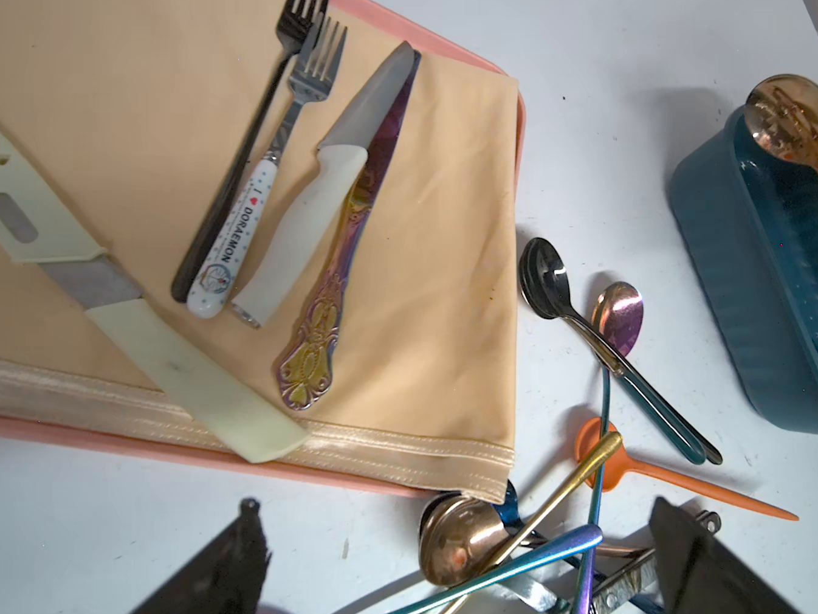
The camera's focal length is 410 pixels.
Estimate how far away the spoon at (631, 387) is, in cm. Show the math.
Physical size: about 18.3 cm
Edge pixels: (522, 253), (691, 461)
Size in the image = sqrt((691 - 522)^2 + (461 - 253)^2) = 268 px
Distance from the camera = focal length * physical size / size in the image = 410 * 18.3 / 268 = 28.0 cm
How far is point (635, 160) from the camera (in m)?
0.344
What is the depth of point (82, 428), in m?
0.173
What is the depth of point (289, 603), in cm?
19.0
